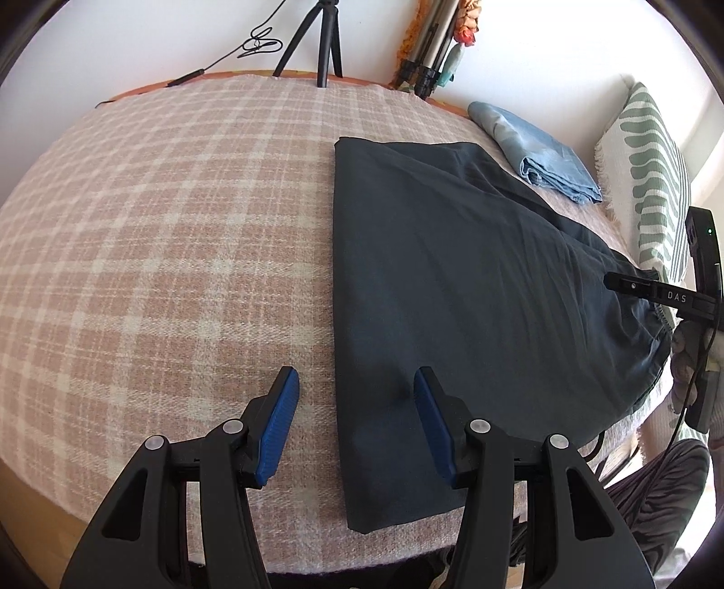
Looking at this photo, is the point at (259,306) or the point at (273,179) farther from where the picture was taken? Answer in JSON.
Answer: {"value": "point at (273,179)"}
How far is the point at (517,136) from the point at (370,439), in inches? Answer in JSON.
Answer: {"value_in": 18.5}
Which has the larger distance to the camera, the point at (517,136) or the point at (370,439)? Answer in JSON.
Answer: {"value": "point at (517,136)"}
